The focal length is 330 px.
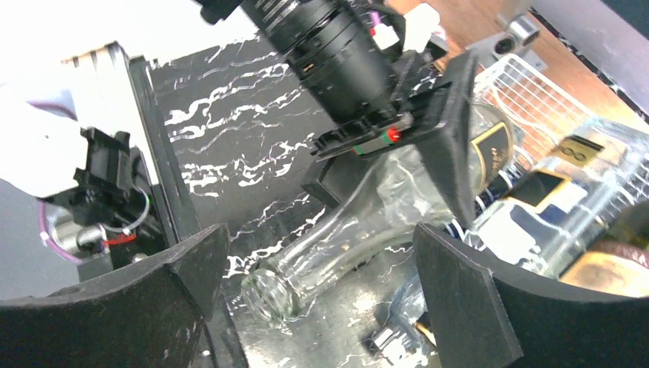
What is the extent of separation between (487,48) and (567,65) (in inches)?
5.32

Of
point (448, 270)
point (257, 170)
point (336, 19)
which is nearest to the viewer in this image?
point (448, 270)

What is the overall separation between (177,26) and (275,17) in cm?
50.6

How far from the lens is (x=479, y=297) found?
8.7cm

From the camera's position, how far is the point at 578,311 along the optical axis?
0.053 metres

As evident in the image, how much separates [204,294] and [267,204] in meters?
0.346

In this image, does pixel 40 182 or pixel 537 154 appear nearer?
pixel 40 182

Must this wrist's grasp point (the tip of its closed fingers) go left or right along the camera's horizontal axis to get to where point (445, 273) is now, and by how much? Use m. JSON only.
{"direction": "right", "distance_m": 0.042}

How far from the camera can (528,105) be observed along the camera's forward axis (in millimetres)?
516

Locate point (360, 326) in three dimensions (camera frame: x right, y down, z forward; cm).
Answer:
(4.3, 16.8, 39.9)

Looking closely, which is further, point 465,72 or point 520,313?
point 465,72

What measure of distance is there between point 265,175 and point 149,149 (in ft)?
0.608

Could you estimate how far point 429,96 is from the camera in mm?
207

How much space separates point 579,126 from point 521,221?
0.456 feet

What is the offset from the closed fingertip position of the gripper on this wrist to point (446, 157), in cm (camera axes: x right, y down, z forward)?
(7.0, -3.6, 3.6)

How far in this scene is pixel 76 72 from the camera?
1.820 ft

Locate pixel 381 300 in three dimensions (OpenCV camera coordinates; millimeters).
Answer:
(70, 141, 411)

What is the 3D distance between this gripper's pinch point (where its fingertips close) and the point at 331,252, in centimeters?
9.1

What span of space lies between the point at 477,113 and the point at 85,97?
1.914 feet

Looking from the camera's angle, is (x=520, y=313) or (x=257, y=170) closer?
(x=520, y=313)

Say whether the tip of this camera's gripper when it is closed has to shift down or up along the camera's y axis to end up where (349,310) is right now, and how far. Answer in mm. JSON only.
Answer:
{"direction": "down", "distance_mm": 131}

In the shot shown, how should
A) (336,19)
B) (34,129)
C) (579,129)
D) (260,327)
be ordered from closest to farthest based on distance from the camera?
(336,19)
(34,129)
(579,129)
(260,327)

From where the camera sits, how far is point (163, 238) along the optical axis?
1.464ft

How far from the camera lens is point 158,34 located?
1.934 feet

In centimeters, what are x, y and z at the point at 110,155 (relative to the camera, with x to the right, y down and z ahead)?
(-23.1, -3.5, 35.4)

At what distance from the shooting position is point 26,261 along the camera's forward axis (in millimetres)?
428

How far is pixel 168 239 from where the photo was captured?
445 mm
